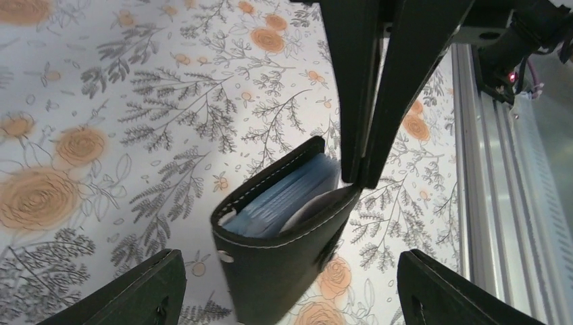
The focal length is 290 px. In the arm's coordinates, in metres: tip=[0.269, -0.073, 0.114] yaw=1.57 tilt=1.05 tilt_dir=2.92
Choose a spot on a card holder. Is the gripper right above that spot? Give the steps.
Card holder: at (273, 267)
Spot straight below the gripper: (274, 279)
Error right in the image: about -0.003 m
Error up in the image: about 0.003 m
Image right, in the arm's axes = (cos(yaw), sin(yaw)) = (cos(1.57), sin(1.57)) = (0.001, 1.000)
Image up, in the arm's axes = (-sin(yaw), cos(yaw)) = (-1.000, 0.001)
Move = error right * image right + error up * image up = -0.003 * (0.001, 1.000) + 0.003 * (-1.000, 0.001) = (-0.003, -0.003) m
New position = tip + move = (0.269, -0.073) + (-0.003, -0.003) = (0.266, -0.076) m
Distance to move = sqrt((-0.003)^2 + (-0.003)^2) = 0.004 m
Lined up (within 0.02 m)? 0.004 < 0.02, so yes
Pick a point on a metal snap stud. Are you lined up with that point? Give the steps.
Metal snap stud: at (226, 257)
Spot straight below the gripper: (274, 279)
Error right in the image: about -0.020 m
Error up in the image: about 0.006 m
Image right, in the arm's axes = (cos(yaw), sin(yaw)) = (cos(1.57), sin(1.57)) = (0.001, 1.000)
Image up, in the arm's axes = (-sin(yaw), cos(yaw)) = (-1.000, 0.001)
Move = error right * image right + error up * image up = -0.020 * (0.001, 1.000) + 0.006 * (-1.000, 0.001) = (-0.006, -0.020) m
New position = tip + move = (0.269, -0.073) + (-0.006, -0.020) = (0.263, -0.093) m
Distance to move = sqrt((-0.006)^2 + (-0.020)^2) = 0.021 m
Lined up (within 0.02 m)? 0.021 >= 0.02, so no
